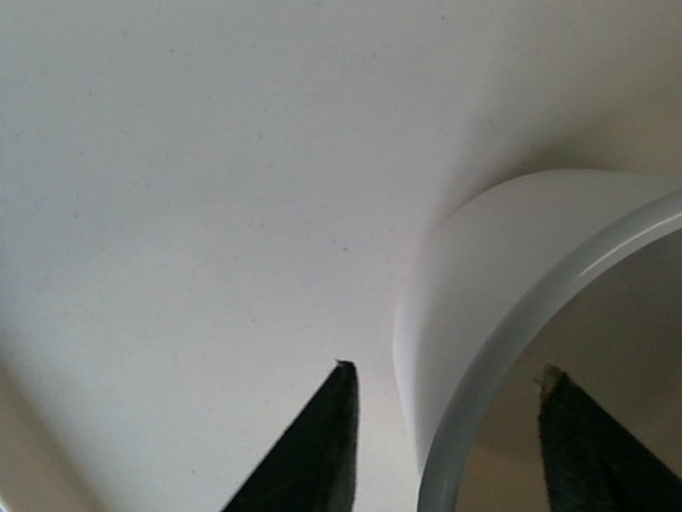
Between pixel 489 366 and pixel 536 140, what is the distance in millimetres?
88

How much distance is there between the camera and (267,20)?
146mm

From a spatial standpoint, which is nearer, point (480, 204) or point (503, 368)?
point (503, 368)

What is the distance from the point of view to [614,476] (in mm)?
72

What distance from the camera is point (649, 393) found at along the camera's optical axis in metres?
0.16

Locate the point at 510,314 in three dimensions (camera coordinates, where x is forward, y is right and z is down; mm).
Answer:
(78, 22, 8)

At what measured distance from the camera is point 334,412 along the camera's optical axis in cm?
8.4

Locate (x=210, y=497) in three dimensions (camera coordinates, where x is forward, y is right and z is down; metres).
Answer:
(0.165, -0.035, 0.065)

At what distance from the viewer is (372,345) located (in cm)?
15.9

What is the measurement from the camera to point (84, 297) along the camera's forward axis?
157mm

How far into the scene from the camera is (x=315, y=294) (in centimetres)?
15.6

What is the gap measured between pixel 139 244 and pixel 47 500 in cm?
6.9

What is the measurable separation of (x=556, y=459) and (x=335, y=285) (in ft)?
0.26

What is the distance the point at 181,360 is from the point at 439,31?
10.5 cm

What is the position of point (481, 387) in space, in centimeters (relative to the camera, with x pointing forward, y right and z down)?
(7.9, 1.9, 1.7)

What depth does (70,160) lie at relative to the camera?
0.15 m

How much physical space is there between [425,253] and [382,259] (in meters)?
0.01

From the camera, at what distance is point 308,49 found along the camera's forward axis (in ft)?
0.48

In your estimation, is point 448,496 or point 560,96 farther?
point 560,96

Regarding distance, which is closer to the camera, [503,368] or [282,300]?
[503,368]

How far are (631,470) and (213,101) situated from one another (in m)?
0.12
